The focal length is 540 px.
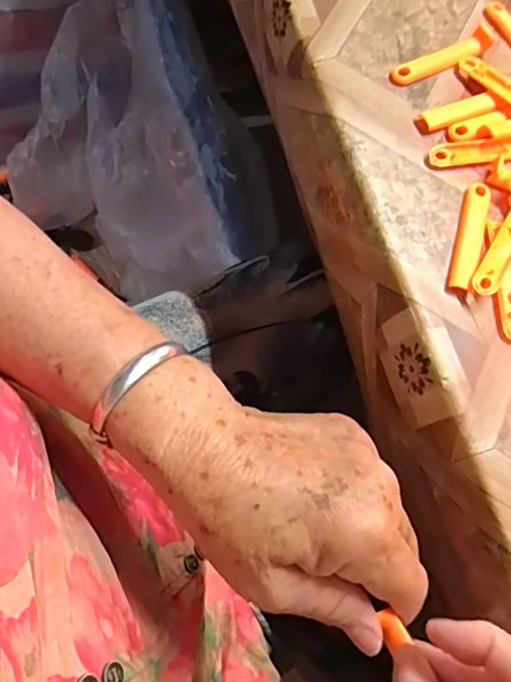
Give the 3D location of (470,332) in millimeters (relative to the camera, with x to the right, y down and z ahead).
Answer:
(118, -4, 309)

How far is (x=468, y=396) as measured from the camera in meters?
0.294

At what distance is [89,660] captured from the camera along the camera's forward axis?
22.5 centimetres

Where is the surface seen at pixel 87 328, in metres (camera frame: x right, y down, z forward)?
(-0.073, -0.005, 0.232)

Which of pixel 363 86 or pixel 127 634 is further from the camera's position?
pixel 363 86

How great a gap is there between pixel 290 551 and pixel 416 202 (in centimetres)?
22.3

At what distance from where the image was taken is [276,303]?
0.487m

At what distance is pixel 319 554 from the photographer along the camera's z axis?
202 mm

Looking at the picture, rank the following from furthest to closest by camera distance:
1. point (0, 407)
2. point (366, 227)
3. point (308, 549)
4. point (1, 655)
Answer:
point (366, 227)
point (0, 407)
point (308, 549)
point (1, 655)

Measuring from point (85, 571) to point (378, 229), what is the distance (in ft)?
0.789

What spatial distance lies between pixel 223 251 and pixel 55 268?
397 mm

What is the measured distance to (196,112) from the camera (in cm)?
67.8

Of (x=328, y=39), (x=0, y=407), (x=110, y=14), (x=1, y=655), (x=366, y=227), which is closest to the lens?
(x=1, y=655)

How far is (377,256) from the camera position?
32.6 cm

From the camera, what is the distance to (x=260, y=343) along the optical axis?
47.7 cm

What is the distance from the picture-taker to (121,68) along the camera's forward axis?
0.814 metres

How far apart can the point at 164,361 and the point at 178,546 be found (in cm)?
15.7

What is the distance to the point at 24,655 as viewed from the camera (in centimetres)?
16.9

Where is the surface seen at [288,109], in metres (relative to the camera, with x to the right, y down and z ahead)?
(0.023, -0.166, 0.392)

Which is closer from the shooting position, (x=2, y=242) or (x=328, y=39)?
(x=2, y=242)

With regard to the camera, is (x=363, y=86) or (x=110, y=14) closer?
(x=363, y=86)

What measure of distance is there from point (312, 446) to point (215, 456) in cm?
4.3

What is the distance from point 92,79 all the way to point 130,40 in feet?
0.325
